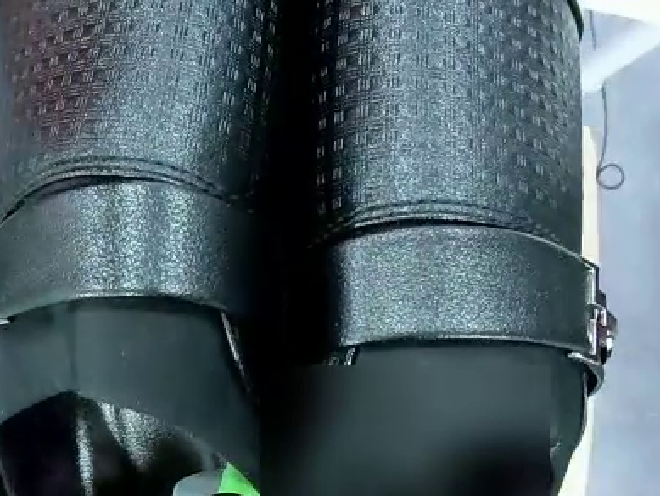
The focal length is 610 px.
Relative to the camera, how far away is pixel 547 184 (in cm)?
12.3

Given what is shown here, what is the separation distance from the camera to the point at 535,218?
119 millimetres

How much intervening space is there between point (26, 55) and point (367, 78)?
0.241ft

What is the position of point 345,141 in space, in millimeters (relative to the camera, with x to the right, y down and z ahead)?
(3, -22, 124)

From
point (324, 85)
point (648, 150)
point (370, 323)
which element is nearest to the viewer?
point (370, 323)

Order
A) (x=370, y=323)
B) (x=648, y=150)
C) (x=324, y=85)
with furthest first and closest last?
(x=648, y=150) → (x=324, y=85) → (x=370, y=323)

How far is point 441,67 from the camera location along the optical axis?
0.121 m

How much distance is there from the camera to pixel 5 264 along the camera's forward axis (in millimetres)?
110

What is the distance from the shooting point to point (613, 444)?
1.194 metres

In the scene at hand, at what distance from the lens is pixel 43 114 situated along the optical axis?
11.5 cm

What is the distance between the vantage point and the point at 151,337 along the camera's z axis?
0.106m

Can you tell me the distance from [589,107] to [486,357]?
4.238 feet

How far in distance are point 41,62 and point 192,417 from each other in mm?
79

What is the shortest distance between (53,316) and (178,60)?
0.186 feet

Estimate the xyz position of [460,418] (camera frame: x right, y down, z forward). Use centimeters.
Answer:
(2.2, 2.8, 9.9)

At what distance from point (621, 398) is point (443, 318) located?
1291 millimetres

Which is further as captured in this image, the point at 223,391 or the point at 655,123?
the point at 655,123

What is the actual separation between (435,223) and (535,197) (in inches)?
0.92

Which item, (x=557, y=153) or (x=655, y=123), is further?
(x=655, y=123)

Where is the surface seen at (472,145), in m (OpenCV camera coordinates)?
(0.028, -0.020, 0.118)

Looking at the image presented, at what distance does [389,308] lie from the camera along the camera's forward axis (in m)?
0.108

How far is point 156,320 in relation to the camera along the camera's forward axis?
0.350ft

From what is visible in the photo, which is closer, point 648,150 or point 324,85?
point 324,85
